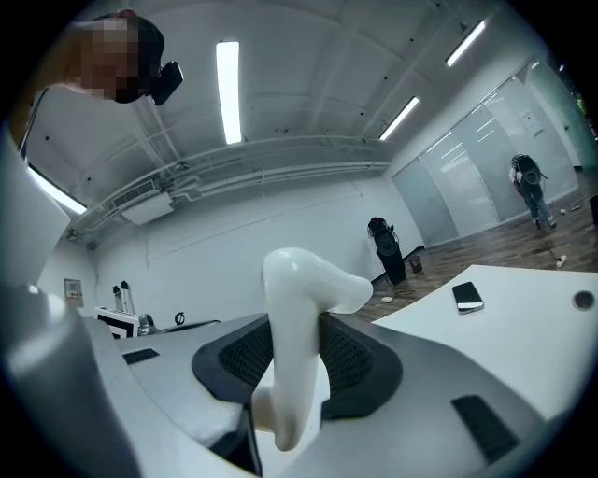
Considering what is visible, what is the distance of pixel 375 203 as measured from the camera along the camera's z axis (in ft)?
11.565

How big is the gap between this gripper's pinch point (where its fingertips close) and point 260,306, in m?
2.515

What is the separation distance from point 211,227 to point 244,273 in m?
1.060

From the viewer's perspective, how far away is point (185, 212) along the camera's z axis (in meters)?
2.298

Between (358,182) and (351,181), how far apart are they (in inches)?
8.63

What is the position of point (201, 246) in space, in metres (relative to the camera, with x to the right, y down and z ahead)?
(-1.775, 0.073, 2.250)

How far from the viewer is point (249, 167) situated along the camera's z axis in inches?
103.75

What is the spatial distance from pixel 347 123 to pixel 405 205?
9.526 feet

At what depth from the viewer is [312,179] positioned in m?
3.218

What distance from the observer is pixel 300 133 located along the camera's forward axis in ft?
9.081

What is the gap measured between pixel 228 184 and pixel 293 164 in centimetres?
149.4

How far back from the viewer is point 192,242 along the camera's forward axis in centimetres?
221.7

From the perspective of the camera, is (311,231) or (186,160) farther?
(311,231)

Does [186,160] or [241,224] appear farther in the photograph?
[241,224]

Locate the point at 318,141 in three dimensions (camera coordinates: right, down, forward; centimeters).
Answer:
(43.9, -238.6, 291.2)

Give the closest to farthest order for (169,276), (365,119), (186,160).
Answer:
(186,160), (169,276), (365,119)

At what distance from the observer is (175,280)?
1984mm

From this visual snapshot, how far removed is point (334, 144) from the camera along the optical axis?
118.63 inches

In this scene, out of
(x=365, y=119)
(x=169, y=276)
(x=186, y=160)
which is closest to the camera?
(x=186, y=160)

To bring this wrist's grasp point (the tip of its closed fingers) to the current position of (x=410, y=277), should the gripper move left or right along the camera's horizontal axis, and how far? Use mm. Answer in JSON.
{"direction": "right", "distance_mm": 2184}

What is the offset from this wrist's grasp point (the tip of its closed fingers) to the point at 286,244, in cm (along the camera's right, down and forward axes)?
(-24.5, -1.1, 255.7)

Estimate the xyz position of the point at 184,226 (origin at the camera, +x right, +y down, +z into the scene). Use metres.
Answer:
(-2.187, -0.297, 2.239)

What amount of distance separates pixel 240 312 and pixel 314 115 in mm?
3957

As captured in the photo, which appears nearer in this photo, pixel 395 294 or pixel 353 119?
pixel 395 294

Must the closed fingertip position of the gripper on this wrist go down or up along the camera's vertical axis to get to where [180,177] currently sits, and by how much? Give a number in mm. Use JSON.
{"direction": "up", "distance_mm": 1158}

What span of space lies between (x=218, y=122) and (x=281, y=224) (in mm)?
2174

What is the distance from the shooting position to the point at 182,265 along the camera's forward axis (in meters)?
2.082
